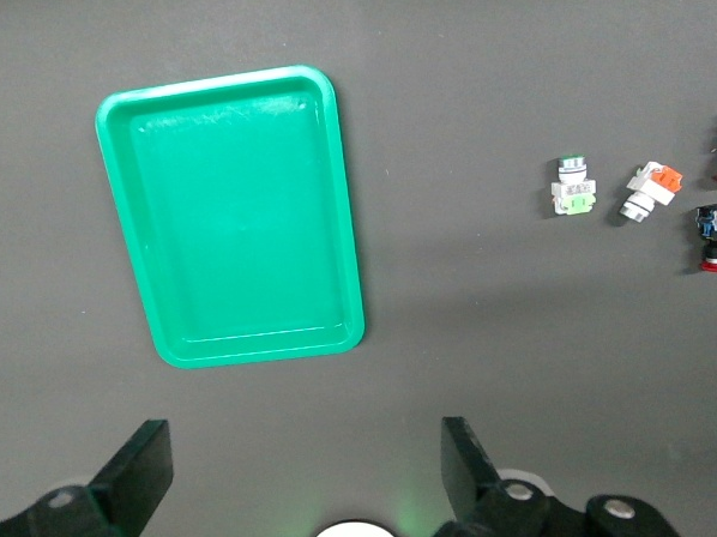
lateral and vertical fingertip move to the green tray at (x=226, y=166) (cm; count left and down as positive) = 11.9, -15.4
tool tip to the green tray along axis (cm) = 38.9
